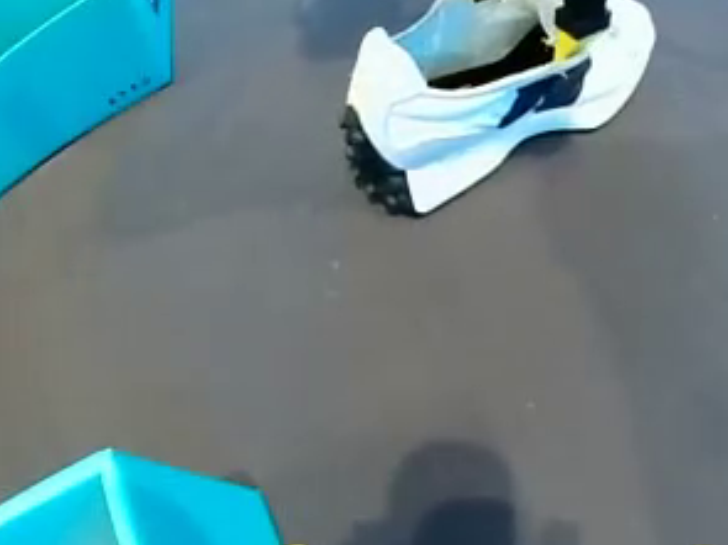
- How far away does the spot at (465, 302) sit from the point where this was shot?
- Roughly 32 centimeters.
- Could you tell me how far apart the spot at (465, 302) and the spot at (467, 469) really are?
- approx 10 centimeters
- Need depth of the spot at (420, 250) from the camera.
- The camera is 35 centimeters from the spot at (420, 250).
